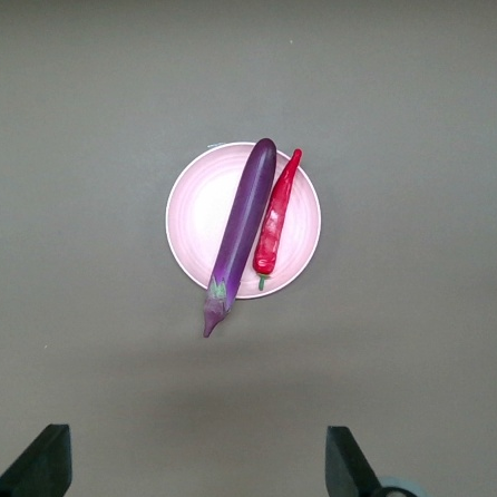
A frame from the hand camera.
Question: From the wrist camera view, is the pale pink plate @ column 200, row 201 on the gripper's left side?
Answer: Yes.

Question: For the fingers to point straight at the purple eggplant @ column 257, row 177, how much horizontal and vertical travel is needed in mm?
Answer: Right 46 mm / up 145 mm.

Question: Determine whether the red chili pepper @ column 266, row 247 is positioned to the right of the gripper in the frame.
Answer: Yes.

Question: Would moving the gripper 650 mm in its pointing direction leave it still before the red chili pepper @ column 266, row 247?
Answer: No.

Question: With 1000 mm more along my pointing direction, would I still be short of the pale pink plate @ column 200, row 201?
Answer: No.

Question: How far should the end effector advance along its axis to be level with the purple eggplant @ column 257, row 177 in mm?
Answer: 372 mm.

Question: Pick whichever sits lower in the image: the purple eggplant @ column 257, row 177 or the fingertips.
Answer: The fingertips.

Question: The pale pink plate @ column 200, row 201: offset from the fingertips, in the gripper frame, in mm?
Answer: Left 27 mm / up 120 mm / forward 422 mm.

